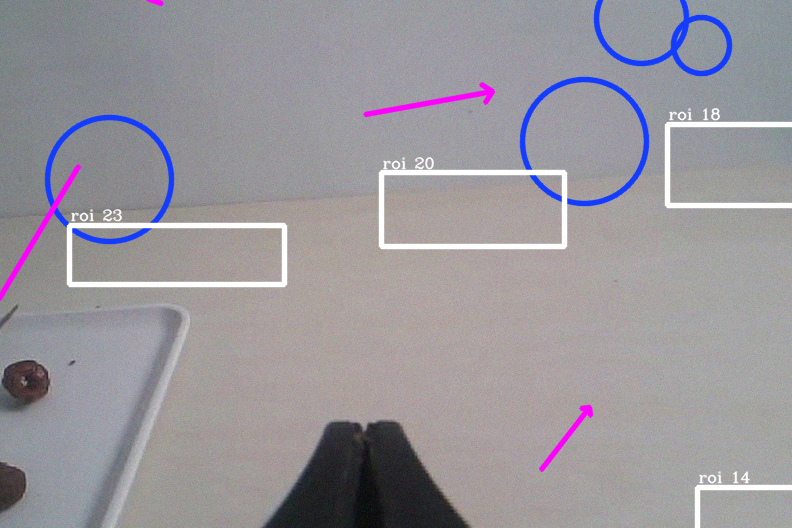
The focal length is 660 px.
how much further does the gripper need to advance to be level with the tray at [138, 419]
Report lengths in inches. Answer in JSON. {"estimate_in": 10.2}
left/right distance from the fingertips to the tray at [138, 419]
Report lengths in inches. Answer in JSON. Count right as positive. {"right_in": -5.4}
